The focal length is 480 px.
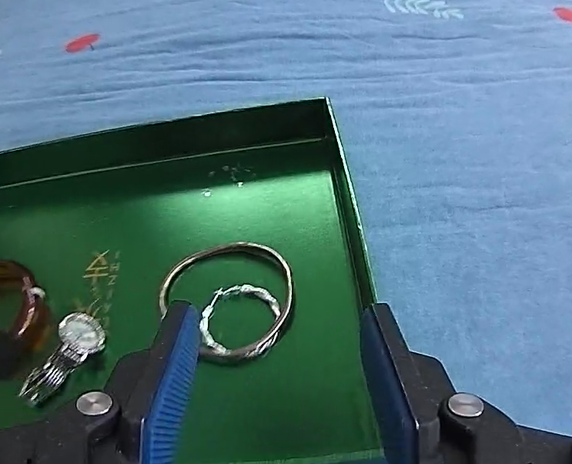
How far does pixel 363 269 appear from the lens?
0.700 ft

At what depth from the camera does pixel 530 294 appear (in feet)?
0.72

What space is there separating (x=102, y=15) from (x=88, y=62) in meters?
0.14

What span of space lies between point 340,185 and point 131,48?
31.6cm

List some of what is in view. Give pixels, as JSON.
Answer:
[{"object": "twisted ring", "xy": [242, 291]}]

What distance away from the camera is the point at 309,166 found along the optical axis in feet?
0.97

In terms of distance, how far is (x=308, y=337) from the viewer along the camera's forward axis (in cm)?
22.1

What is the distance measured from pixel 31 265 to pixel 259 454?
0.604 feet

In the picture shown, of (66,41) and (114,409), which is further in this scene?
(66,41)

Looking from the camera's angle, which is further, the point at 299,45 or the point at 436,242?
the point at 299,45

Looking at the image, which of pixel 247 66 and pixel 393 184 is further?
pixel 247 66

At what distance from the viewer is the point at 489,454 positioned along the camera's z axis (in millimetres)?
67

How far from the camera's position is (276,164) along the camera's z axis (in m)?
0.30

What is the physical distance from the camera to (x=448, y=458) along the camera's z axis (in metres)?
0.07

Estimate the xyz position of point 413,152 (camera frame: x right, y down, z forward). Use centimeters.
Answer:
(8.4, -5.1, 30.0)

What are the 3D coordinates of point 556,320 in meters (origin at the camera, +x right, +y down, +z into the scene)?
(0.135, 0.047, 0.208)

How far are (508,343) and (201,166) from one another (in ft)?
0.70

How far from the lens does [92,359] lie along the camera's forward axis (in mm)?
221
